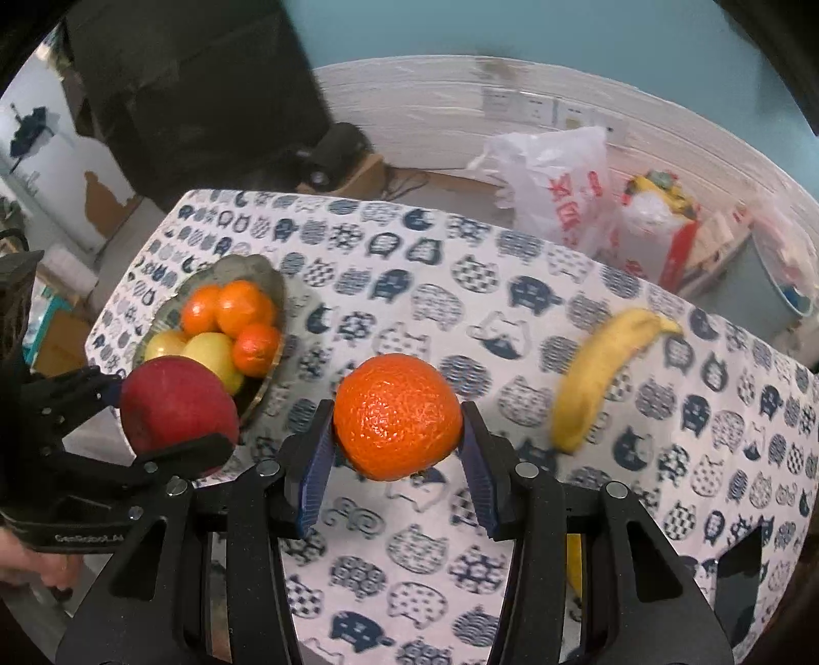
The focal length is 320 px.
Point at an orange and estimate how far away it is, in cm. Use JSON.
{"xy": [396, 416], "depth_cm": 9.3}
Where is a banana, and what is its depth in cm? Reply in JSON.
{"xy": [612, 345], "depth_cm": 19.4}
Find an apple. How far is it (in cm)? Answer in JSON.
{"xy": [172, 400], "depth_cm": 13.1}
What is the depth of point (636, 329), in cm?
19.2
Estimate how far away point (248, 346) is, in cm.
24.7
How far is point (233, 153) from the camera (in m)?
0.636
